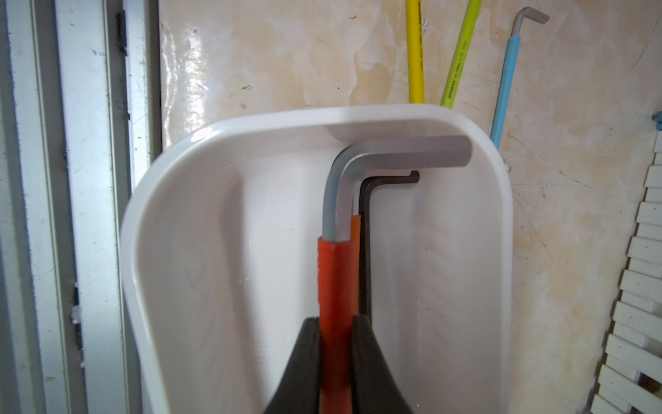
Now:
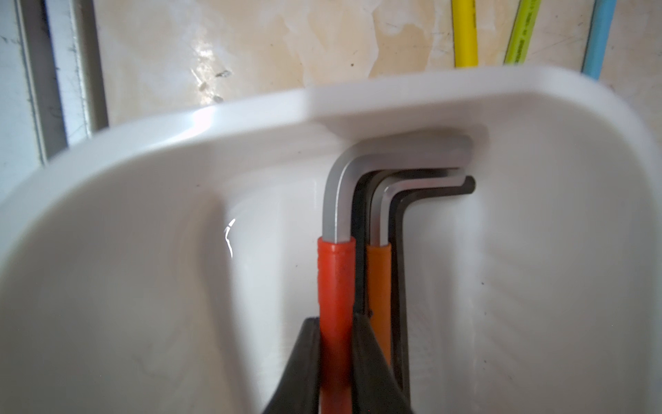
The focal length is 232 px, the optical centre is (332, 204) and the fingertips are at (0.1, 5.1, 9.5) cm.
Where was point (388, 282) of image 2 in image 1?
[358, 242]
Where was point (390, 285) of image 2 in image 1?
[359, 244]
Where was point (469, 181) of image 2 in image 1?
[415, 174]
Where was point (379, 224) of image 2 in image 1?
[352, 200]
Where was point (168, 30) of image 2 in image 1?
[210, 55]
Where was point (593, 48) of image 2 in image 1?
[502, 90]
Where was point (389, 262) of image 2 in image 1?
[359, 227]
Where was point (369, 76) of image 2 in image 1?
[350, 96]
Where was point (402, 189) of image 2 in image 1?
[370, 175]
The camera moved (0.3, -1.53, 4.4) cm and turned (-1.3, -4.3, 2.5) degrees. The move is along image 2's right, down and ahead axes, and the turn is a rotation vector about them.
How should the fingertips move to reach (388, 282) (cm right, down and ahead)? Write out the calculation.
Same point in image 1: (358, 242)
Lens distortion: small
Corrected for the turn = (358, 242) rotated by (1.3, 4.3, -2.5) degrees = (377, 235)
Disparity in y = 235 − 282 = -47 px
Pixels from centre = 235 − 204 = 31 px
Depth = (focal length × move down − pixels from centre × move ahead) ÷ disparity = (232 × (-1.53) − 31 × 4.4) ÷ (-47) = (-354.96 − 136.4) ÷ (-47) = -491.36 ÷ (-47) = 10.5 cm
Right of the camera ≈ 2.5 cm
Down from the camera ≈ 3.2 cm
Offset = (right, down, depth) − fingertips = (2.5, 3.2, 10.5) − (0.1, 5.1, 9.5) = (2.4, -1.9, 1.0) cm
Between the fingers? no
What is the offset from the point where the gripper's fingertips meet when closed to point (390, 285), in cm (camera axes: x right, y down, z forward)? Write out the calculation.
Same point in image 1: (359, 244)
Lens distortion: small
Corrected for the turn = (359, 244) rotated by (1.3, 4.3, -2.5) degrees = (378, 237)
Disparity in y = 237 − 285 = -48 px
Pixels from centre = 237 − 204 = 33 px
Depth = (focal length × move down − pixels from centre × move ahead) ÷ disparity = (232 × (-1.53) − 33 × 4.4) ÷ (-48) = (-354.96 − 145.2) ÷ (-48) = -500.16 ÷ (-48) = 10.4 cm
Right of the camera ≈ 2.6 cm
Down from the camera ≈ 3.4 cm
Offset = (right, down, depth) − fingertips = (2.6, 3.4, 10.4) − (0.1, 5.1, 9.5) = (2.5, -1.7, 0.9) cm
Between the fingers? no
